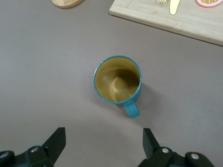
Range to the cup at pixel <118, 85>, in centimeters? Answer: about 31.9 centimeters
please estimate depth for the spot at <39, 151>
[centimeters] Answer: about 10.3 centimeters
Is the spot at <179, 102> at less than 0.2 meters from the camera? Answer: no
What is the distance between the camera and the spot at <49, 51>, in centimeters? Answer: about 39.8 centimeters
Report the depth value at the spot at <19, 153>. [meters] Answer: about 0.336 meters
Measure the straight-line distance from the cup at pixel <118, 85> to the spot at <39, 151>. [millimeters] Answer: about 233 millimeters
